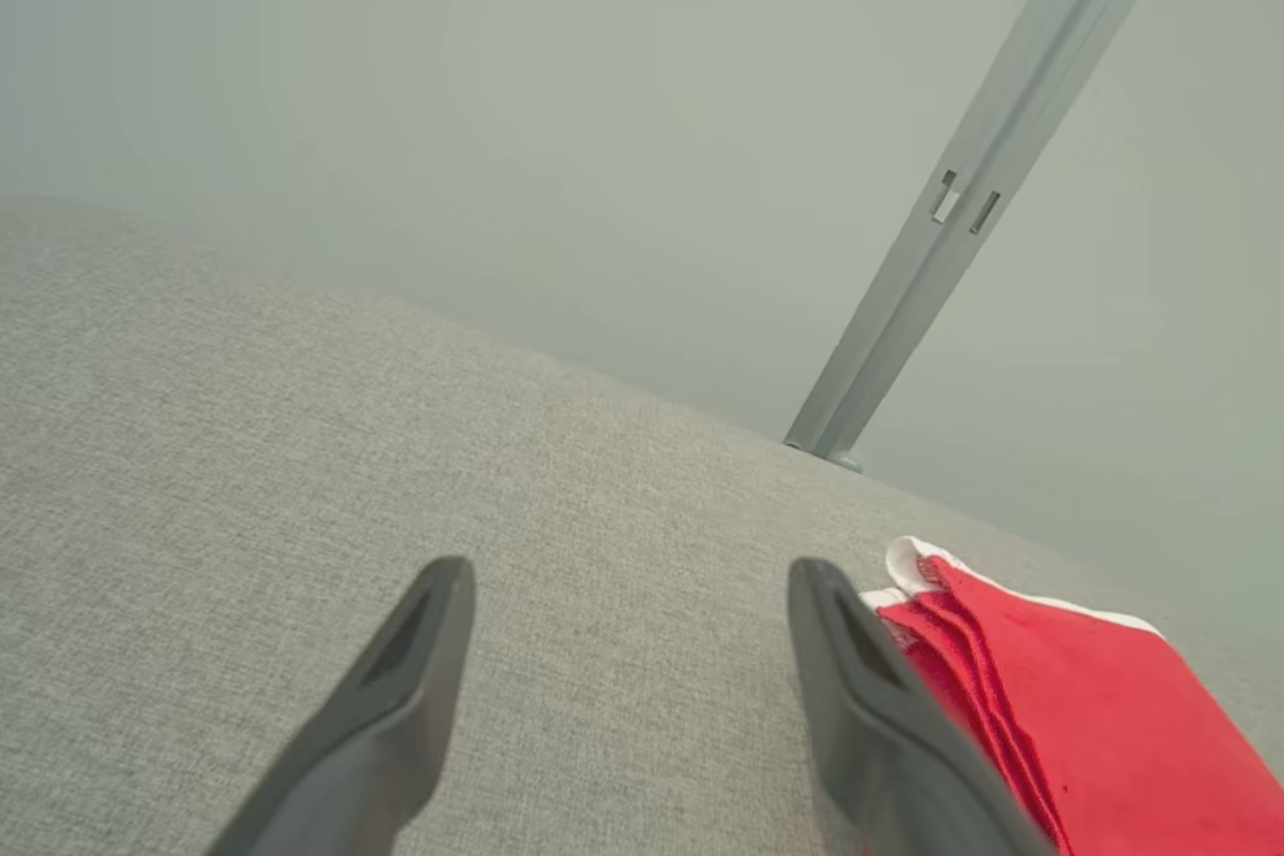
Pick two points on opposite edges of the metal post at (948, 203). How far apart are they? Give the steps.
Actual size ≈ 6.2 cm
Edges: (922, 188), (991, 229)
Size in pixels = √((991 - 922)² + (229 - 188)²) = 80 px
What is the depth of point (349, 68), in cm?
54.6
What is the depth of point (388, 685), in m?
0.085
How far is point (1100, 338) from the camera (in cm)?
63.1
